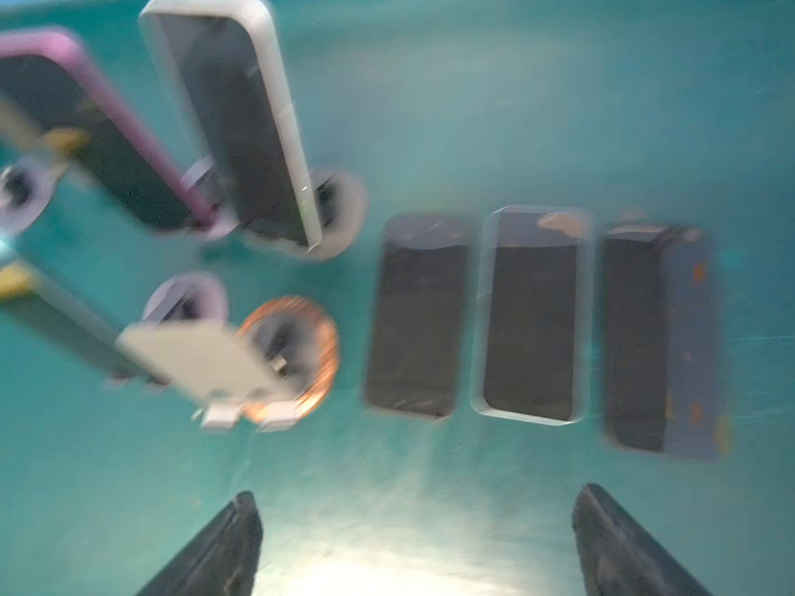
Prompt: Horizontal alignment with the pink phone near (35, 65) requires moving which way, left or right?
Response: left

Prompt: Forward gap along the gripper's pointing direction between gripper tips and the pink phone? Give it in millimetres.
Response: about 177 millimetres

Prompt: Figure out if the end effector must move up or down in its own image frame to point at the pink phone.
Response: up

